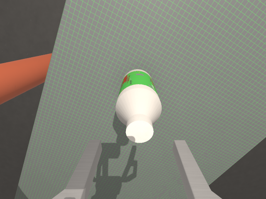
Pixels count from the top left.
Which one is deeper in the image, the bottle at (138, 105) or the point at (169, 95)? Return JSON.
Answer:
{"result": "point at (169, 95)"}
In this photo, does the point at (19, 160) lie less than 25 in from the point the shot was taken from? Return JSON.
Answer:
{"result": false}
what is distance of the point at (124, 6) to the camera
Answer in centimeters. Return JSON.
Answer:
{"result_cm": 23.9}
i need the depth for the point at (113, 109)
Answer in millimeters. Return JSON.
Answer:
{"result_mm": 324}
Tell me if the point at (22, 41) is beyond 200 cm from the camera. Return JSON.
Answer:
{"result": false}
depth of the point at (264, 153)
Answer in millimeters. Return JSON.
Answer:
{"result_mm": 1397}
